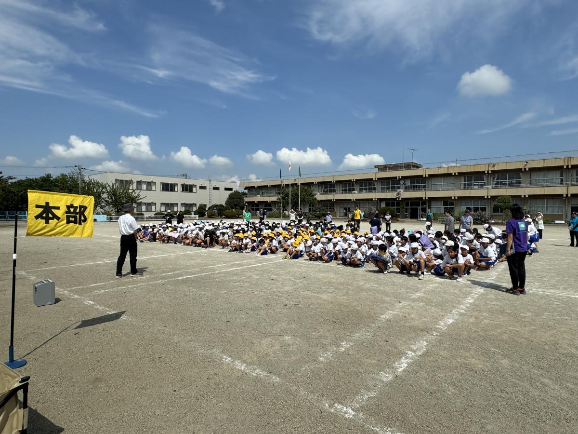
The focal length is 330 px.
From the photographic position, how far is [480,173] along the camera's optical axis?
132ft

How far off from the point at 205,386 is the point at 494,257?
9.15 meters

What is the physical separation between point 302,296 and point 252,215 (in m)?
55.7

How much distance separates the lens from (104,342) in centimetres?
426

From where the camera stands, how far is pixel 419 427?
8.77ft

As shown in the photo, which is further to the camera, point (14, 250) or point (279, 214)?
point (279, 214)

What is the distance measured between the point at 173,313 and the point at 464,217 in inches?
504

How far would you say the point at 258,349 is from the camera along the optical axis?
13.4ft

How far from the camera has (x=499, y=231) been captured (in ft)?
39.0

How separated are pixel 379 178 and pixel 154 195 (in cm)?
3856

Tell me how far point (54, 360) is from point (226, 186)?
71233 mm

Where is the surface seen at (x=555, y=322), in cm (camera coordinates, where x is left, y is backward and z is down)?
(-405, -505, 160)

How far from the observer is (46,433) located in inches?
101

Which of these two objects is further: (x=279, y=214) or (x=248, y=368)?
(x=279, y=214)

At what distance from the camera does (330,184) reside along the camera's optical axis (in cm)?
5466

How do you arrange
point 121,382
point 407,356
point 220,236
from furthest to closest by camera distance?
point 220,236 > point 407,356 > point 121,382

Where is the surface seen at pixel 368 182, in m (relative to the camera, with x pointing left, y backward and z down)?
(-12.05, -50.41, -5.24)

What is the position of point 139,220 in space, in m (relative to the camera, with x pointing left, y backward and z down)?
(20.24, -44.88, 0.42)

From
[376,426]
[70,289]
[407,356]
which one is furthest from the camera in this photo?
[70,289]

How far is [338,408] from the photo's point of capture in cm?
293

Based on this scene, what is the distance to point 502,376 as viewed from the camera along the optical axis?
348 centimetres

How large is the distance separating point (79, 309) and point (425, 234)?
9.93 meters

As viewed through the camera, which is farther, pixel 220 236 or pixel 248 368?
pixel 220 236
